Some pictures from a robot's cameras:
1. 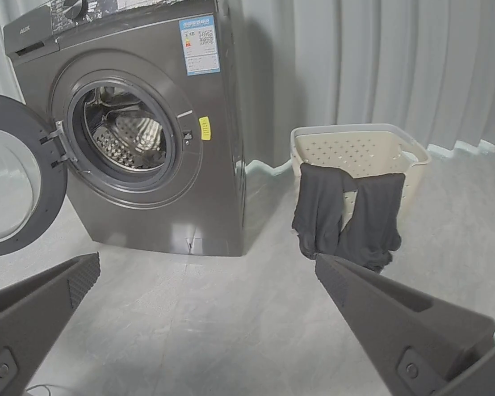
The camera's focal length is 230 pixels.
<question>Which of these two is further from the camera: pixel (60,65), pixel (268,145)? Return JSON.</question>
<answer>{"answer": "pixel (268,145)"}</answer>
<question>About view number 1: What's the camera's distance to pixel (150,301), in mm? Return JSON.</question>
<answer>{"answer_mm": 677}</answer>
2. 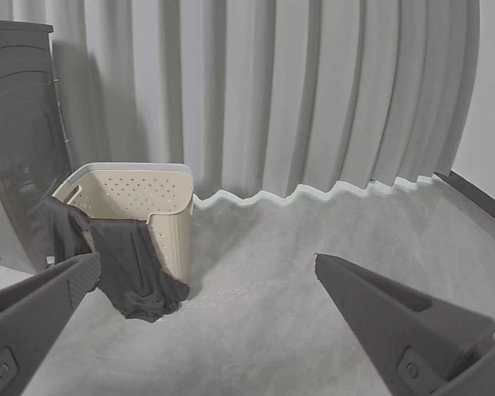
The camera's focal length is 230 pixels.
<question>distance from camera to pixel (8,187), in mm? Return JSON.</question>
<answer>{"answer_mm": 451}</answer>
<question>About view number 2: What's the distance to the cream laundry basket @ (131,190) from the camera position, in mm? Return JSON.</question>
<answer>{"answer_mm": 731}</answer>
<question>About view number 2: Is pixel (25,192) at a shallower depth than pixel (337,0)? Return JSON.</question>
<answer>{"answer": true}</answer>
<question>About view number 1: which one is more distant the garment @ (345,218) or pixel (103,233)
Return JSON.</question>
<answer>{"answer": "pixel (103,233)"}</answer>
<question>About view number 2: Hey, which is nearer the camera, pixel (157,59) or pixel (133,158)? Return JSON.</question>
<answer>{"answer": "pixel (157,59)"}</answer>
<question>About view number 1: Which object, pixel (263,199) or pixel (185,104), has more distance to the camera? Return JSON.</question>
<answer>{"answer": "pixel (263,199)"}</answer>
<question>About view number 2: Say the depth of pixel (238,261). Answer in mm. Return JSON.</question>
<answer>{"answer_mm": 867}</answer>
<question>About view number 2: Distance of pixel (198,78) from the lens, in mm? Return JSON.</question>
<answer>{"answer_mm": 819}</answer>
